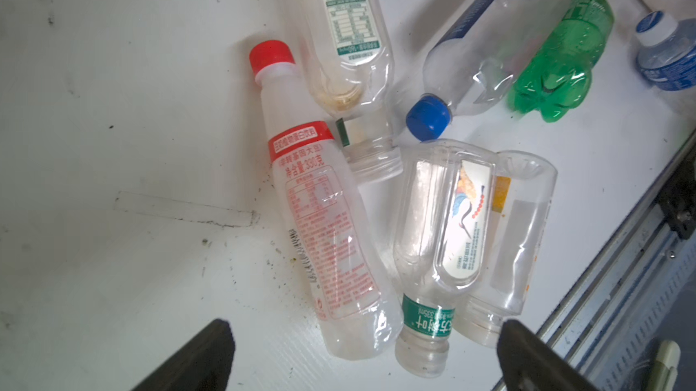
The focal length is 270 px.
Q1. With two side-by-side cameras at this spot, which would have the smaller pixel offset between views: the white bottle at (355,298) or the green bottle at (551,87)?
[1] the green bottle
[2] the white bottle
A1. [1]

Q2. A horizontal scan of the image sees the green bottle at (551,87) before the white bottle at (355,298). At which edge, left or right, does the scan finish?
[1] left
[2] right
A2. [1]

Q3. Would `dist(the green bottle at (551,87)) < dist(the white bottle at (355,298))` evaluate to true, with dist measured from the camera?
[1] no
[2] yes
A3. [1]

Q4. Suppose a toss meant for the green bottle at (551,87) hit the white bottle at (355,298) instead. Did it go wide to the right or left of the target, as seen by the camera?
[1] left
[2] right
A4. [1]

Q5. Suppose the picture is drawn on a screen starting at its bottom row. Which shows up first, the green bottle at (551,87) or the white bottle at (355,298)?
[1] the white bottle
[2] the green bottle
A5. [1]

